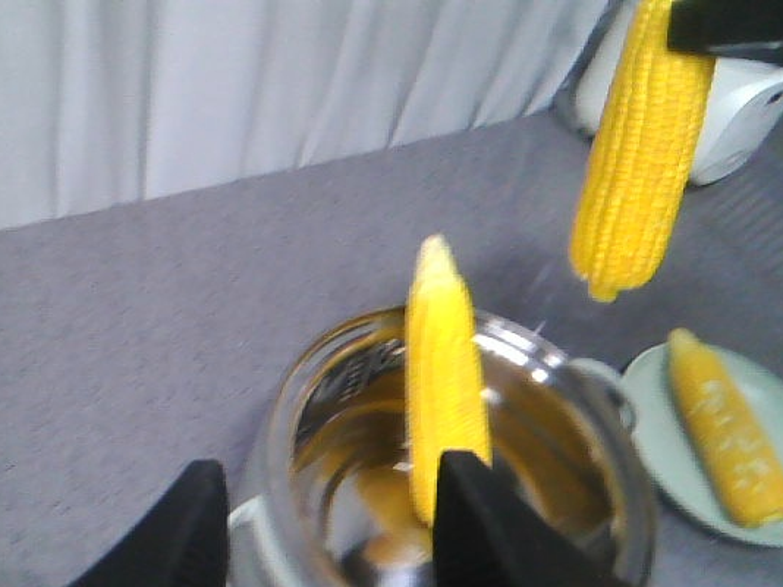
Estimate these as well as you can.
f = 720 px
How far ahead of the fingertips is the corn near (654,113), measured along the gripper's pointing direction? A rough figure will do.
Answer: 26 centimeters.
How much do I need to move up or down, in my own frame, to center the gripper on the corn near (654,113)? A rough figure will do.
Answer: Up by 4 centimeters.
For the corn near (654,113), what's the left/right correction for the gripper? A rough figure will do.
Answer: Right by 16 centimeters.
